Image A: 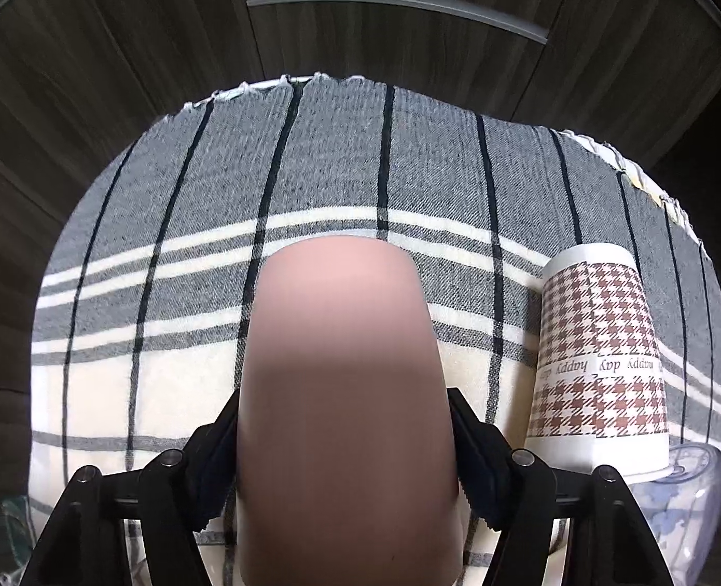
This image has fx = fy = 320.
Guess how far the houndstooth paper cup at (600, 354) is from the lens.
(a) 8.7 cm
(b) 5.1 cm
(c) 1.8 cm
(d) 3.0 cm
a
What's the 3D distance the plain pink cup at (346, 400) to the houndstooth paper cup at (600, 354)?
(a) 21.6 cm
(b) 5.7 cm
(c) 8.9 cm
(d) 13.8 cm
c
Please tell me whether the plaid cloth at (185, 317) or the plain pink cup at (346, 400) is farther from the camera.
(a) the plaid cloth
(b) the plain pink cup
a
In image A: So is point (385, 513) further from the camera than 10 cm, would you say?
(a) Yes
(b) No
b
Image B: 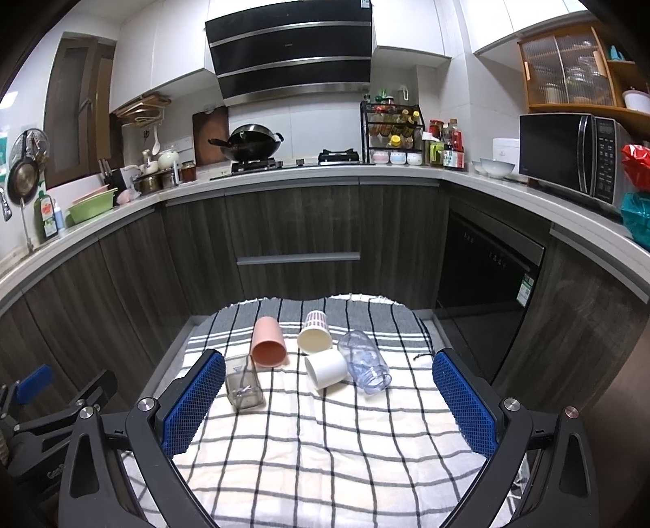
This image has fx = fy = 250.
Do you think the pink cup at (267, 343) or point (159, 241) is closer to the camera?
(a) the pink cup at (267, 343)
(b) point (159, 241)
a
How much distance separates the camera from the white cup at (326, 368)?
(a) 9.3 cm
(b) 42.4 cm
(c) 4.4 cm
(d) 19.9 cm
b
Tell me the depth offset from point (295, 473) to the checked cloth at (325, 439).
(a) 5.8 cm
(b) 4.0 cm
a
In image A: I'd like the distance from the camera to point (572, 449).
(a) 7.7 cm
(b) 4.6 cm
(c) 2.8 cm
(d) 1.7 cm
a
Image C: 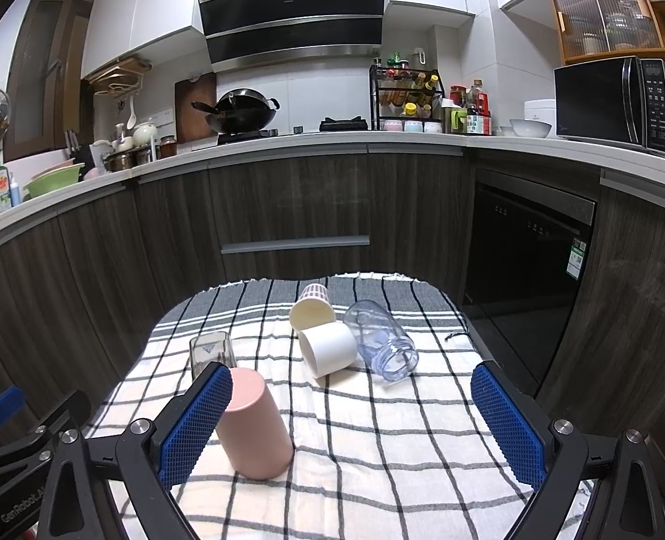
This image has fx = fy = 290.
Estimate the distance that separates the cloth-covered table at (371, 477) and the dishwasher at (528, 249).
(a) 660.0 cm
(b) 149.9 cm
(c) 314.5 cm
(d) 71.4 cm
d
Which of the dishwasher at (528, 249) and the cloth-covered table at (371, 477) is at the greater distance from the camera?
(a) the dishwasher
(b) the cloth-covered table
a
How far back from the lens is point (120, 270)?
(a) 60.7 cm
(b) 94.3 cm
b
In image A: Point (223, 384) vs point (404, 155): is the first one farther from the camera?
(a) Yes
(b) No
b
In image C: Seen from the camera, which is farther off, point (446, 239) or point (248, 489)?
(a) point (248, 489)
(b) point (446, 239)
b
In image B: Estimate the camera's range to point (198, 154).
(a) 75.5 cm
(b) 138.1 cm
b
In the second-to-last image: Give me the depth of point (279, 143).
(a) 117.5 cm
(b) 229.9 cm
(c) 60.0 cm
a
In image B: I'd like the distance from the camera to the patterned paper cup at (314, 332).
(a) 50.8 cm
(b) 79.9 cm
a
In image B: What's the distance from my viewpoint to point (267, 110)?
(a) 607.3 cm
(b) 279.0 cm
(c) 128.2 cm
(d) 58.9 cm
c
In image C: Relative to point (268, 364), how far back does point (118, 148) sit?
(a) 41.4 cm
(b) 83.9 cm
b
